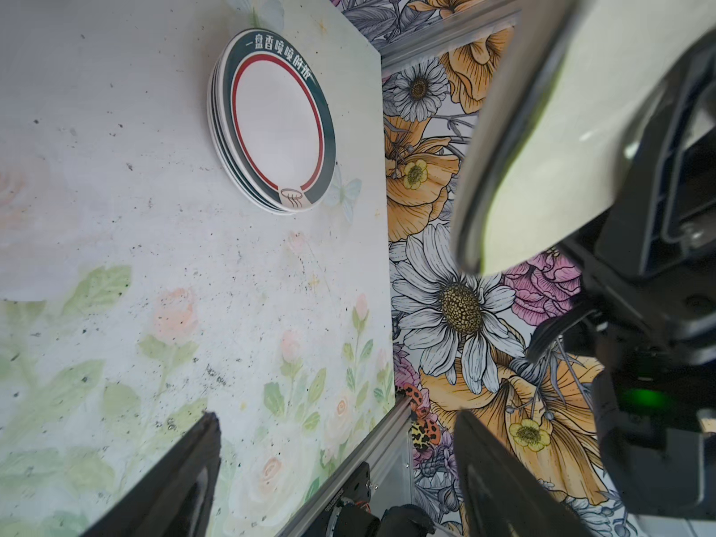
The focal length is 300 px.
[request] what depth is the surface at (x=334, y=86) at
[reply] about 48.3 centimeters
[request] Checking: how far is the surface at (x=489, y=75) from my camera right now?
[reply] about 58.1 centimeters
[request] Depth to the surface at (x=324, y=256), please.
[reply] about 45.9 centimeters
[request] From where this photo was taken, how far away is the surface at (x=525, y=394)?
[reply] about 61.8 centimeters
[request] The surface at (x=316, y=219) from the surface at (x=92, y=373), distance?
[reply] about 30.1 centimeters
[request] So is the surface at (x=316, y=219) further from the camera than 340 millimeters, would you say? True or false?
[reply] true
